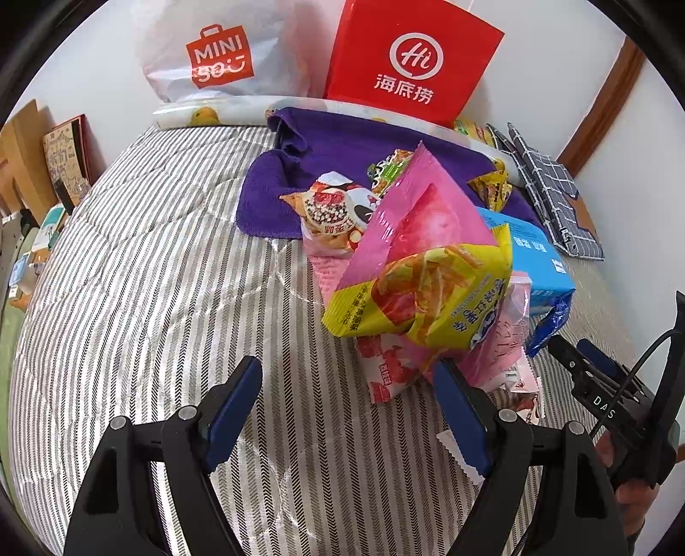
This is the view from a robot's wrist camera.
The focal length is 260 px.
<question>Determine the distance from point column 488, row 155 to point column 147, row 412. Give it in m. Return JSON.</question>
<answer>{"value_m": 0.558}</answer>
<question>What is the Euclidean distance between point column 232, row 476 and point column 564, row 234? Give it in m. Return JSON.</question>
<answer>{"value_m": 0.520}</answer>
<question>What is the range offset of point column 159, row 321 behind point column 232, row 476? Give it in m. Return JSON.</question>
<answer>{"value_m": 0.035}</answer>
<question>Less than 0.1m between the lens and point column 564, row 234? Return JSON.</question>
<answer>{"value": false}</answer>
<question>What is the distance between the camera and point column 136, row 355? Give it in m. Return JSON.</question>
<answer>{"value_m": 0.121}</answer>
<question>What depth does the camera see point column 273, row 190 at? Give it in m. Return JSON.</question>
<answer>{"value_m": 0.177}</answer>
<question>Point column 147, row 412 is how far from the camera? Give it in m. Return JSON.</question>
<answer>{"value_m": 0.106}</answer>
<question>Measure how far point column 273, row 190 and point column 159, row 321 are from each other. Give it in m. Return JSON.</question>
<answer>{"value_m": 0.122}</answer>
